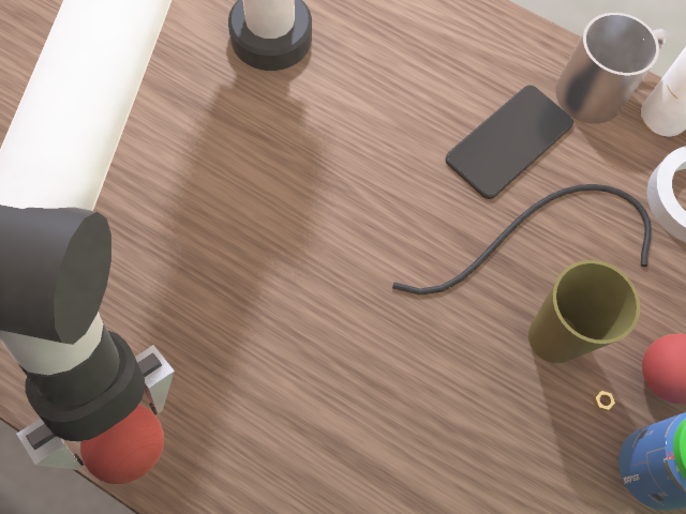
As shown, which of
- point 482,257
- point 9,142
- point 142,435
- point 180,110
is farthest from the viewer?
point 180,110

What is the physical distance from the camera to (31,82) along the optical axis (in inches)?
15.47

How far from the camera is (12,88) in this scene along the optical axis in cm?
80.1

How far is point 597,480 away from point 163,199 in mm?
501

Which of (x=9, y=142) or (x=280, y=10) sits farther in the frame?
(x=280, y=10)

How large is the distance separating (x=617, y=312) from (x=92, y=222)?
1.519 feet

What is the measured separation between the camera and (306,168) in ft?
2.560

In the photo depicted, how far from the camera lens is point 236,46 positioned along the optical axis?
2.650 ft

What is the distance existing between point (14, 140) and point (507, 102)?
0.569 meters

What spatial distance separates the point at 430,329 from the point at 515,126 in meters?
0.249

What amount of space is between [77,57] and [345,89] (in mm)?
460

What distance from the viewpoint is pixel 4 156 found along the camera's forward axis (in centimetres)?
37.6

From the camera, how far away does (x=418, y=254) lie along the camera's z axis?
750mm

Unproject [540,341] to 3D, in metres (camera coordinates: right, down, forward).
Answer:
(0.183, 0.078, 0.683)

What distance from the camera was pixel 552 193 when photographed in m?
0.782

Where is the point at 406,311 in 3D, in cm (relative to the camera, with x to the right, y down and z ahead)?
(6.3, 5.3, 72.7)

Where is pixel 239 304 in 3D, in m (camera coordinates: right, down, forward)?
(-0.101, 0.047, 0.722)

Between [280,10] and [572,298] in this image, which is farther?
[280,10]

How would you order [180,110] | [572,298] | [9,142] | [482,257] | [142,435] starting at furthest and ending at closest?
[180,110] > [482,257] > [572,298] > [142,435] > [9,142]

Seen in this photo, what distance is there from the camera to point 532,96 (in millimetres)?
817

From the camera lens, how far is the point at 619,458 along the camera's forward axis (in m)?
0.676

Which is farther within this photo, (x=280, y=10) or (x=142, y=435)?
(x=280, y=10)

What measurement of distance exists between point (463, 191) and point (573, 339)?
0.732 feet
